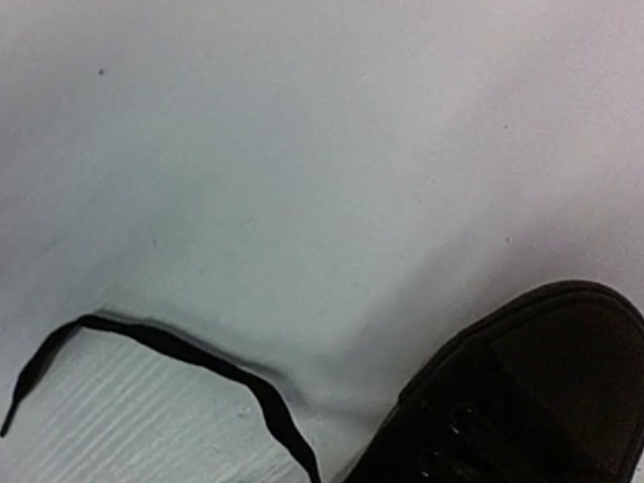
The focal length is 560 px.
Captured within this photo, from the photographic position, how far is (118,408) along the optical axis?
213 mm

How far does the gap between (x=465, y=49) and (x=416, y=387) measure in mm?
151

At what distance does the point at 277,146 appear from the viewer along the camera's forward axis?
236 mm

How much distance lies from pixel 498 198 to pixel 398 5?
0.102 meters

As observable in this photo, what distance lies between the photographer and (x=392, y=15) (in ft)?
0.815

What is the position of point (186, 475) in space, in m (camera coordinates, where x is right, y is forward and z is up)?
(-0.053, 0.205, -0.093)

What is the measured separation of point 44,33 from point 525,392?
281 millimetres

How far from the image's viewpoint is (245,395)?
0.695ft

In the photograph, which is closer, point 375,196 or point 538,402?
point 538,402

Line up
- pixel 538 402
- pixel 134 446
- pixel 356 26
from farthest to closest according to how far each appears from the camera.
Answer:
pixel 356 26 > pixel 134 446 > pixel 538 402

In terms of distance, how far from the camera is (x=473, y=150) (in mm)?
230

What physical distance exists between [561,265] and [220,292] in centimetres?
13.9

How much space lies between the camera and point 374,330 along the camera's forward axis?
21.5 cm

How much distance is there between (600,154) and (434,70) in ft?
0.267

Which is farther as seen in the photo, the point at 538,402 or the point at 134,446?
the point at 134,446

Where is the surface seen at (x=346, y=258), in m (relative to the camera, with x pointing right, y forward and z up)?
(0.010, 0.222, -0.007)

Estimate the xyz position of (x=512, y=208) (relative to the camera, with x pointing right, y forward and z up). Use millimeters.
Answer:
(78, 223, 15)

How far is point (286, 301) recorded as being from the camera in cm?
22.0

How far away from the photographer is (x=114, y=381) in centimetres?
21.6

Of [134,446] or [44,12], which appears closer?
[134,446]

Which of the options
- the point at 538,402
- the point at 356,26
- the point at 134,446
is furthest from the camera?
the point at 356,26

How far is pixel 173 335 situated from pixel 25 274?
79 mm

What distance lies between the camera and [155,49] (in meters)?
0.253
